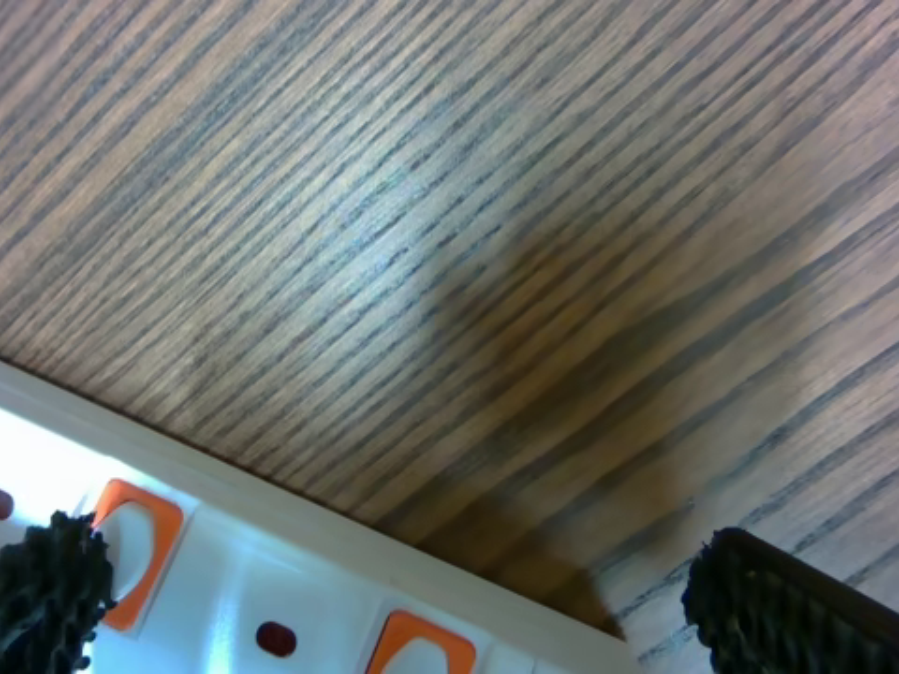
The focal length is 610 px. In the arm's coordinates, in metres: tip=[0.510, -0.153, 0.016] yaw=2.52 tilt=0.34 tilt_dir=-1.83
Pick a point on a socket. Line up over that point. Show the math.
Socket: at (289, 573)
Going straight down, the gripper lands at: (428, 500)
Offset right in the picture: about -0.022 m
Offset up in the picture: about -0.006 m
Picture right, in the arm's axes = (cos(yaw), sin(yaw)) = (cos(2.52), sin(2.52)) = (-0.813, 0.582)
Picture up, in the arm's axes = (-sin(yaw), cos(yaw)) = (-0.582, -0.813)
Move = offset right * picture right + offset up * picture up = -0.022 * (-0.813, 0.582) + (-0.006) * (-0.582, -0.813) = (0.021, -0.008) m
New position = tip + move = (0.510, -0.153) + (0.021, -0.008) = (0.531, -0.161) m
Distance to move = sqrt(0.021^2 + (-0.008)^2) = 0.022 m
Lined up before the move (within 0.02 m)? 0.022 >= 0.02, so no
